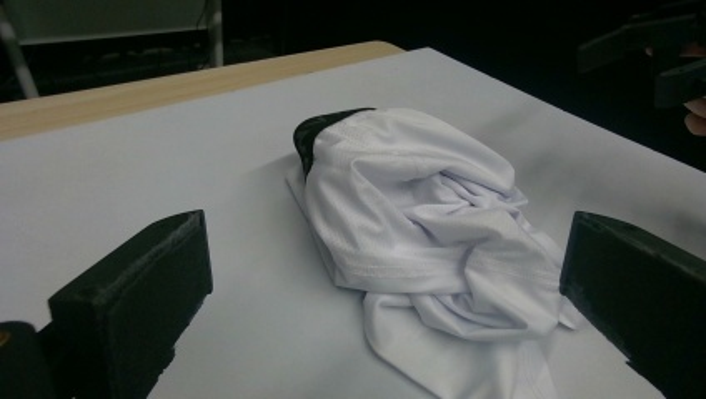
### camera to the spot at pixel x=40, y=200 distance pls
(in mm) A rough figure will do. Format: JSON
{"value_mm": 230}

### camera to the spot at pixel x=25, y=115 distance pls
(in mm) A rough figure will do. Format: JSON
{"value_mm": 321}

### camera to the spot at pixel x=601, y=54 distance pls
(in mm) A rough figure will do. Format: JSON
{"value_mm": 319}

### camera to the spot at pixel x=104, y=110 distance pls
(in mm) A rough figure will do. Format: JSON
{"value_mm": 349}

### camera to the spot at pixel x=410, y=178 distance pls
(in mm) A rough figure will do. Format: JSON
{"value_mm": 231}

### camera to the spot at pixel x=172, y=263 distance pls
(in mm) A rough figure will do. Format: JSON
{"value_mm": 71}

